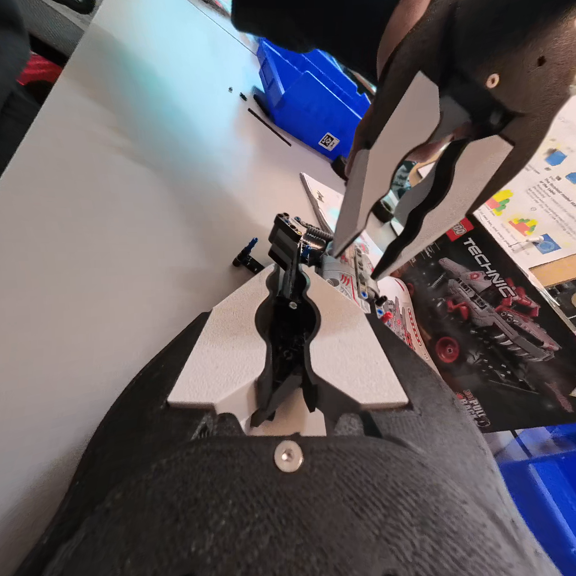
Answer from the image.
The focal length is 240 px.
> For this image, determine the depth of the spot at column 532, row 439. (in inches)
roughly 15.1in
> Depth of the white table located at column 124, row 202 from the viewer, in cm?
roughly 18.6cm
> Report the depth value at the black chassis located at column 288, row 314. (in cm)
roughly 13.2cm
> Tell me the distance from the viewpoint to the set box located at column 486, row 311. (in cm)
roughly 29.8cm
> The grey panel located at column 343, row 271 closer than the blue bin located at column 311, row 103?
yes
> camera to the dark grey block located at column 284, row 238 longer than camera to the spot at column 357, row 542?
yes
